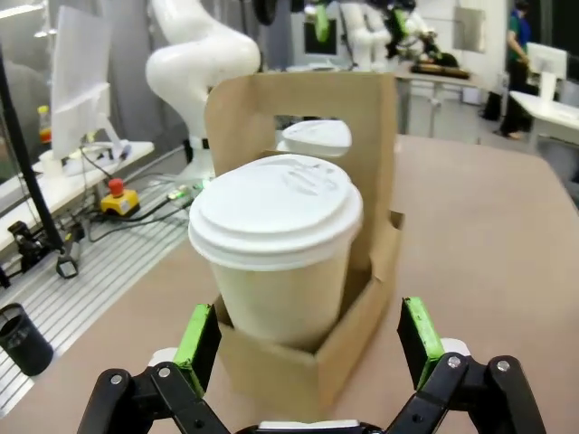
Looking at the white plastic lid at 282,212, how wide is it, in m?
Roughly 0.084 metres
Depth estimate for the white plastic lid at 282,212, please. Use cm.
Roughly 14.6 centimetres
